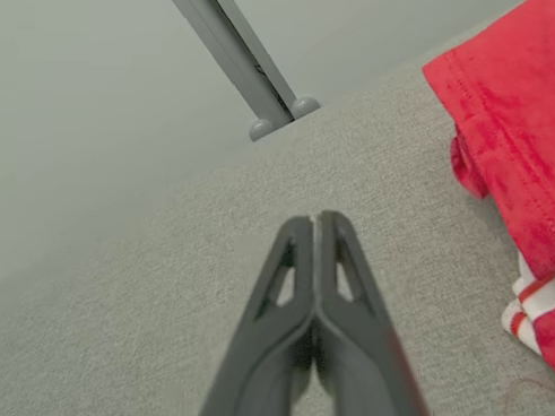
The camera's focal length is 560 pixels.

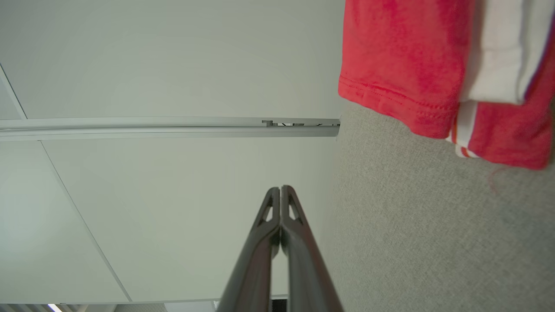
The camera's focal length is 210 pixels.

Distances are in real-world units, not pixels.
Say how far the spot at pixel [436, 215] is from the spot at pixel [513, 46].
~0.114 metres

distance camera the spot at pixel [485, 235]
~0.122 metres

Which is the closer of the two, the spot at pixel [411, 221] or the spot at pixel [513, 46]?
The spot at pixel [513, 46]

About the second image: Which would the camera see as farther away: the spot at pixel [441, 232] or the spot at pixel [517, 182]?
The spot at pixel [441, 232]

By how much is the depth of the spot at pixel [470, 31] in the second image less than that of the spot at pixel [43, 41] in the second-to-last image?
0.660 metres

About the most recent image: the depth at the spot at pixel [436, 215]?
~0.160 metres

